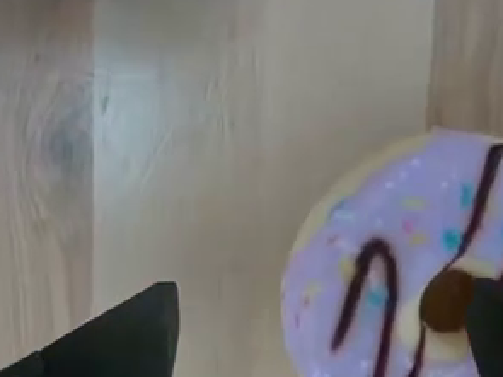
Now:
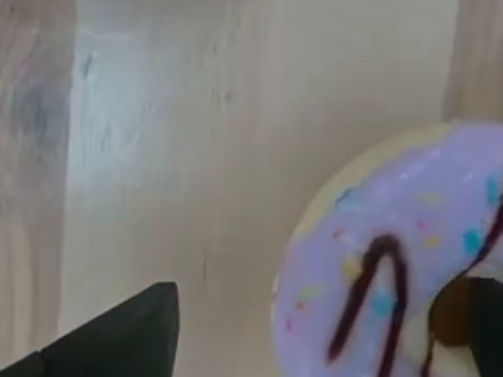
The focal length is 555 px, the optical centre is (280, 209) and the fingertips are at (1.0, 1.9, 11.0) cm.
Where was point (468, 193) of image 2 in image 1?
[445, 197]
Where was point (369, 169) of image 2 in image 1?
[360, 179]
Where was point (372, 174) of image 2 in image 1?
[363, 184]
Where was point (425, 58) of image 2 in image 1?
[406, 74]
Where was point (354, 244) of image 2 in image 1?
[348, 248]
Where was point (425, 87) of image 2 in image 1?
[407, 100]
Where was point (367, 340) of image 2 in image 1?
[365, 330]
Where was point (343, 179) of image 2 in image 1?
[340, 188]
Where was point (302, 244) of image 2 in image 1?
[303, 250]
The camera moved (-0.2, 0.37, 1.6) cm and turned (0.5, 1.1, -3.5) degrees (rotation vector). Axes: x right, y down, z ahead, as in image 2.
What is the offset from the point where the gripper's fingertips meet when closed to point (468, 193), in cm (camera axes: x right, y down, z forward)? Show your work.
In image 1: (445, 197)
Lens distortion: small
Without the rotation = (445, 197) rotated by (-0.5, -1.1, 3.5) degrees = (434, 212)
Parallax in x = 434 − 468 = -34 px
Pixels from centre = 434 − 280 = 154 px
Depth = (focal length × move right − pixels from centre × move ahead) / parallax = (555 × (-0.2) − 154 × 1.6) / (-34) = (-111 − 246.4) / (-34) = -357.4 / (-34) = 10.5 cm
Right of the camera = (x − centre x) × depth / focal length = (468 − 280) × 10.5 / 555 = 3.6 cm
Down from the camera = (y − centre y) × depth / focal length = (193 − 209) × 10.5 / 555 = -0.3 cm
Offset = (right, down, depth) − fingertips = (3.6, -0.3, 10.5) − (1.0, 1.9, 11.0) = (2.6, -2.2, -0.5) cm
Is that point where the fingertips would close? no
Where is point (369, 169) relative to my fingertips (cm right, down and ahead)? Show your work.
In image 1: (360, 179)
Lens distortion: small
Without the rotation = (360, 179) rotated by (-0.5, -1.1, 3.5) degrees = (351, 189)
Parallax in y = 189 − 169 = 20 px
Pixels from centre = 189 − 209 = -20 px
Depth = (focal length × move down − pixels from centre × move ahead) / parallax = (555 × 0.37 − (-20) × 1.6) / 20 = (205.35 − (-32)) / 20 = 237.35 / 20 = 11.9 cm
Right of the camera = (x − centre x) × depth / focal length = (369 − 280) × 11.9 / 555 = 1.9 cm
Down from the camera = (y − centre y) × depth / focal length = (169 − 209) × 11.9 / 555 = -0.9 cm
Offset = (right, down, depth) − fingertips = (1.9, -0.9, 11.9) − (1.0, 1.9, 11.0) = (0.9, -2.8, 0.9) cm
Is that point where the fingertips would close? no
